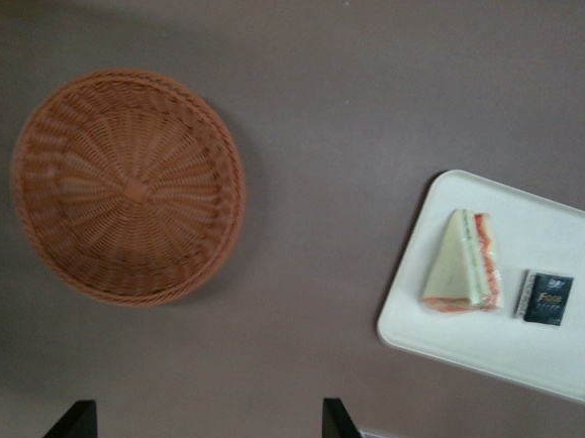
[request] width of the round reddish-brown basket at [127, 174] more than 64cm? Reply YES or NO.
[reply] NO.
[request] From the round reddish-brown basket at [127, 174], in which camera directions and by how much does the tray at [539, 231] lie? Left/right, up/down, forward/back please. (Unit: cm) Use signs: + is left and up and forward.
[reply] -57.1, -7.5, 3.4
